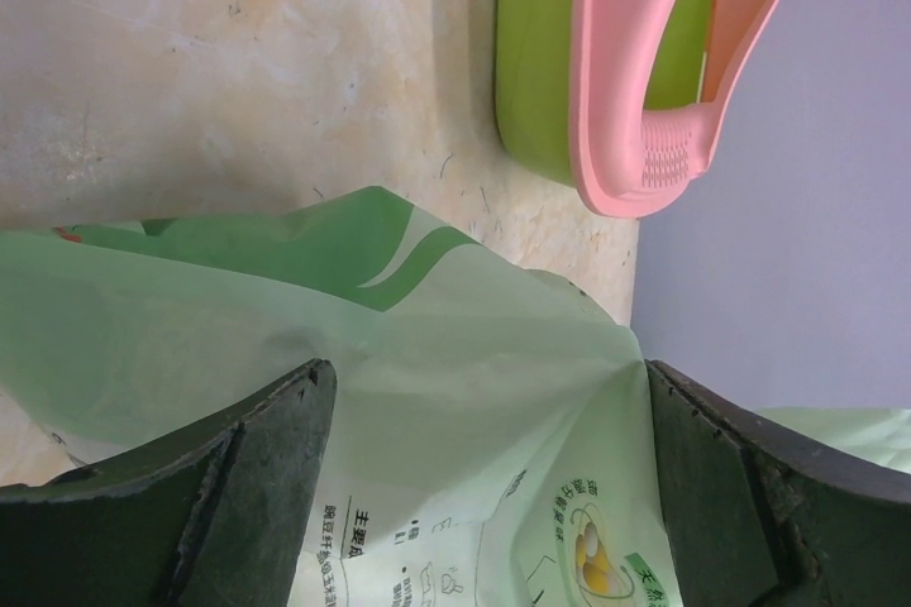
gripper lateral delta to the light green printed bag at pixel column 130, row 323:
9.7 centimetres to the left
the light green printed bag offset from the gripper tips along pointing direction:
1.0 centimetres
